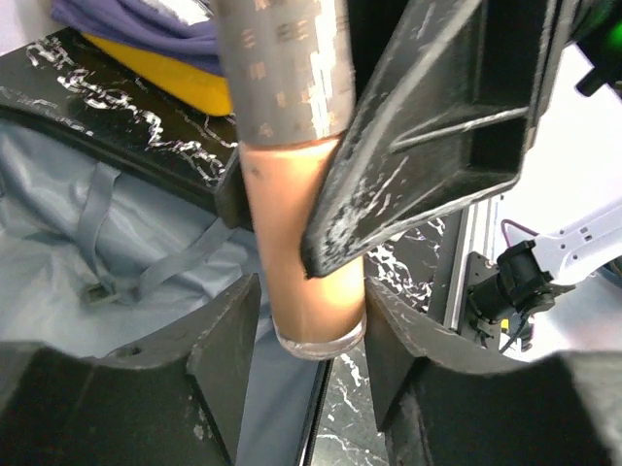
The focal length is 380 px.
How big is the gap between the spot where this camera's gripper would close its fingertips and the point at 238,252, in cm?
27.3

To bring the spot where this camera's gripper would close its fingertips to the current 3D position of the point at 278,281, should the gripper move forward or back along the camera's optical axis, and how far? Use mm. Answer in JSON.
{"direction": "back", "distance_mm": 38}

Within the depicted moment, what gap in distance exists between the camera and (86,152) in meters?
0.367

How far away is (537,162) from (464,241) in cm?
23.8

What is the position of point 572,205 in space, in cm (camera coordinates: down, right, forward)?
(-6.5, 53.8, 77.4)

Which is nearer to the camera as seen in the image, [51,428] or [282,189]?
[51,428]

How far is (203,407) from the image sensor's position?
0.255ft

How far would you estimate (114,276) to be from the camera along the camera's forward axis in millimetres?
382

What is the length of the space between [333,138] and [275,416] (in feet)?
1.036

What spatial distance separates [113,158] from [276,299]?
326mm

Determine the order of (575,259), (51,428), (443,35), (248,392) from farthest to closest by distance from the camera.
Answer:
(575,259) → (248,392) → (443,35) → (51,428)

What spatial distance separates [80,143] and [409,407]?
15.60 inches

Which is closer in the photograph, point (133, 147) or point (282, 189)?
point (282, 189)

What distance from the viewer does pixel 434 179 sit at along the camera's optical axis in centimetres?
11.4

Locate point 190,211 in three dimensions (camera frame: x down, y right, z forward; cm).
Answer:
(-2.6, -12.5, 39.0)

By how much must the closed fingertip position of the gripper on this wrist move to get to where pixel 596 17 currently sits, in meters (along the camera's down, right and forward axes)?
(-0.125, 0.139, 0.032)

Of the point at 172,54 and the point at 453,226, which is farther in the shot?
the point at 453,226

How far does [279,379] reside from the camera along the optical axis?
374mm

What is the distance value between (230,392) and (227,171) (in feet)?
0.200

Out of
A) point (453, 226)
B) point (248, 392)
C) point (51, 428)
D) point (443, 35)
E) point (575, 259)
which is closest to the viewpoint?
point (51, 428)

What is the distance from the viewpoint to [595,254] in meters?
0.434

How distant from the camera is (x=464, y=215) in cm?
73.7

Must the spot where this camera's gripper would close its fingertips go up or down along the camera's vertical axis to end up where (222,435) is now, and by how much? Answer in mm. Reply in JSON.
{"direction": "down", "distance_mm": 30}

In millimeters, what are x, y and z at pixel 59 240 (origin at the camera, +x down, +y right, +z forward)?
(4, -252, 374)

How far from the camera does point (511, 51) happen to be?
10.5 centimetres

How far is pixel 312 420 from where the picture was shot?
305 millimetres

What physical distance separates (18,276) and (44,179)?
0.318 ft
